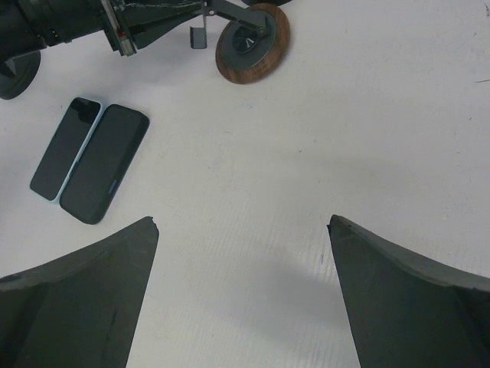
Depth-wise, along the approach, the phone @ (101, 168) lies in front of the fingers by 17 cm.
